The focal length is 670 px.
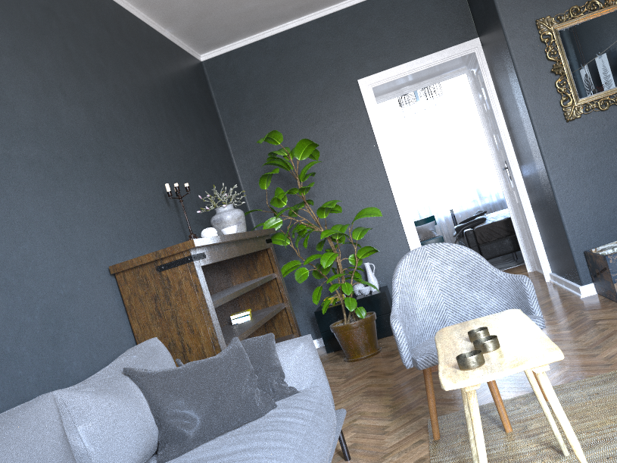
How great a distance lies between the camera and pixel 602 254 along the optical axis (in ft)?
14.8

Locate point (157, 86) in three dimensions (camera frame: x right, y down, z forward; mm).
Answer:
(-1104, -1064, 4948)

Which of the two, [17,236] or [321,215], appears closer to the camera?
[17,236]

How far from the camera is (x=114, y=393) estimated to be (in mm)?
2236

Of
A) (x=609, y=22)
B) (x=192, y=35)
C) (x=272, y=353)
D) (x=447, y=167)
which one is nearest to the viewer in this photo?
(x=272, y=353)

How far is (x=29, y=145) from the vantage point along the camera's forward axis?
116 inches

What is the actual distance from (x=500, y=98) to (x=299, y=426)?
14.2ft

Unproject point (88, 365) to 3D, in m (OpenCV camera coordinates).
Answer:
(-0.93, 0.57, 2.84)

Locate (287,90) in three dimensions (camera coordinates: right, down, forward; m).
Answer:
(-0.20, -1.33, 6.37)

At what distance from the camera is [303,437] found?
228cm

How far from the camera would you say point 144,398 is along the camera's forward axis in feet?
7.72

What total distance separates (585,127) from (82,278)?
3.69m

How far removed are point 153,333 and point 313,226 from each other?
2.33m

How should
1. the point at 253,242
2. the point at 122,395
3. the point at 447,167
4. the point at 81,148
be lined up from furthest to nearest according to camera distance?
the point at 447,167
the point at 253,242
the point at 81,148
the point at 122,395

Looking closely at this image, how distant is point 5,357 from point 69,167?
1.17 meters

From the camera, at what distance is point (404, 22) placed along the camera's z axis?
619 centimetres

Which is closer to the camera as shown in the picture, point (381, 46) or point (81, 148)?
point (81, 148)

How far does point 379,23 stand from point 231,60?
1.43 metres

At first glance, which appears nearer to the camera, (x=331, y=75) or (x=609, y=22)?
(x=609, y=22)

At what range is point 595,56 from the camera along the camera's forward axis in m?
4.85

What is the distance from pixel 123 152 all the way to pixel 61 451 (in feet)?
7.78

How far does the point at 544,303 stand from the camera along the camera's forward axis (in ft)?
16.8

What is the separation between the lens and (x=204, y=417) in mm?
2323
